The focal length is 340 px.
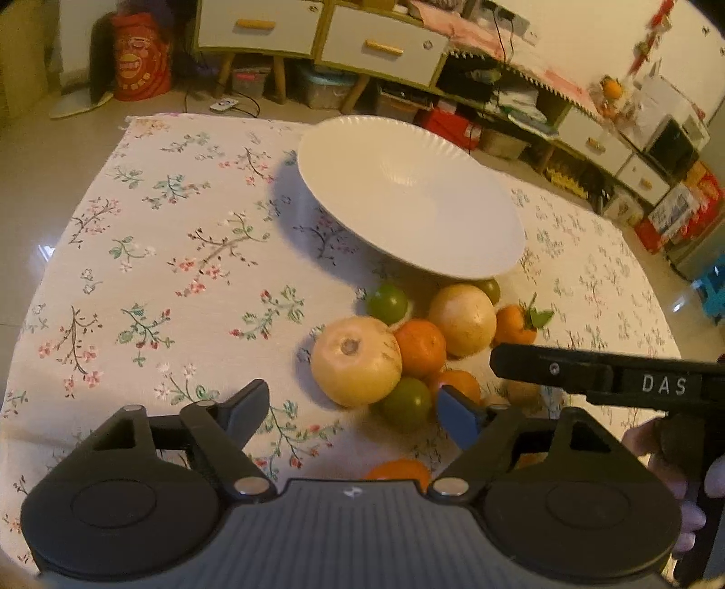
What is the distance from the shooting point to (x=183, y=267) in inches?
8.19

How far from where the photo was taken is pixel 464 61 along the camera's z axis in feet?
2.670

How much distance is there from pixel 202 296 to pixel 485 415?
0.581ft

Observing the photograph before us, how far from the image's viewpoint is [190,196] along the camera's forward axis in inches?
9.48

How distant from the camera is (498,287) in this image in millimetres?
259

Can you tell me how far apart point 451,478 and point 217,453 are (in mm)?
54

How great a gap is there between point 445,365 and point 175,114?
39.0 centimetres

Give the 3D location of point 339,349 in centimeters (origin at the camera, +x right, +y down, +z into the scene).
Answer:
(-0.6, 2.0, 17.5)

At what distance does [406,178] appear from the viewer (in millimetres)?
319

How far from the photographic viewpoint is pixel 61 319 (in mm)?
159

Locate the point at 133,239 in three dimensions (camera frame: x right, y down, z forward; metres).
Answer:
(-0.160, -0.051, 0.206)

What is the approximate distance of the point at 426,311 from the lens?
0.248 metres

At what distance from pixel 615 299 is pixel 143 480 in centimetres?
48.3

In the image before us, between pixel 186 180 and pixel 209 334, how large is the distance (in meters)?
0.149

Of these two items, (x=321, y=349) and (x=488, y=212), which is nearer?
(x=321, y=349)

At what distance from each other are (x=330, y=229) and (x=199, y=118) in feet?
0.734

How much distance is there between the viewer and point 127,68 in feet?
2.356

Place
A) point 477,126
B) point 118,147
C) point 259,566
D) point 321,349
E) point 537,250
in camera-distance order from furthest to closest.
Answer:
point 477,126 > point 537,250 > point 118,147 > point 321,349 > point 259,566

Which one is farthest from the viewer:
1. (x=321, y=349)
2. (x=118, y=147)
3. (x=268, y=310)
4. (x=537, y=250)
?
(x=537, y=250)

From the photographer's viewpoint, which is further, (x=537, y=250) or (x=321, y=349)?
(x=537, y=250)

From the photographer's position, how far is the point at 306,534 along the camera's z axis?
48 mm

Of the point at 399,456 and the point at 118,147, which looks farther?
the point at 118,147

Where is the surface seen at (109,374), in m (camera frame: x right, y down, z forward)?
(-0.141, 0.037, 0.158)
